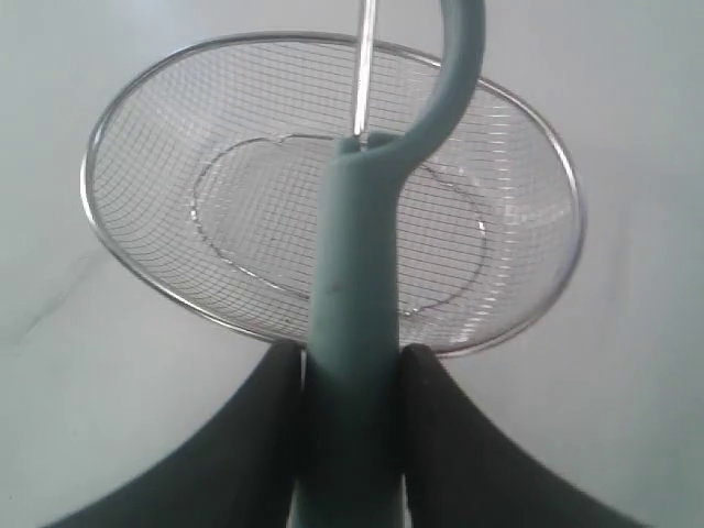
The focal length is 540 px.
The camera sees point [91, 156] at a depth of 0.350 meters.
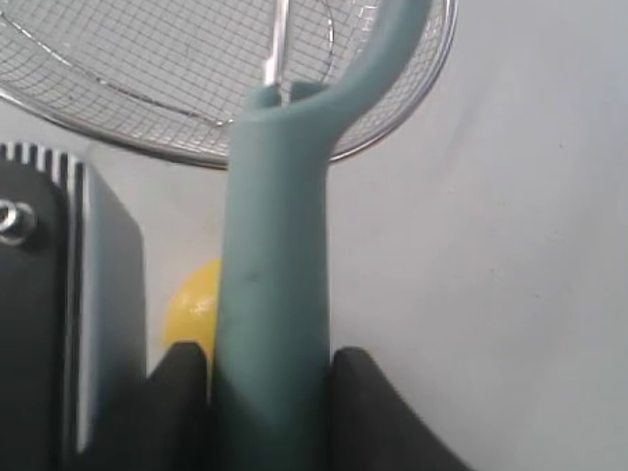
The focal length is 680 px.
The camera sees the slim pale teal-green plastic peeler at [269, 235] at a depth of 0.110 meters.
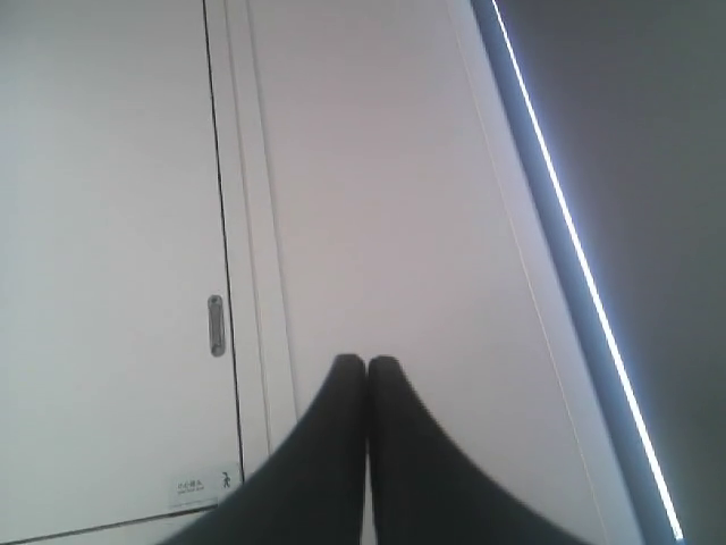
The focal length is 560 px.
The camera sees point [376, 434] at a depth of 0.094 meters.
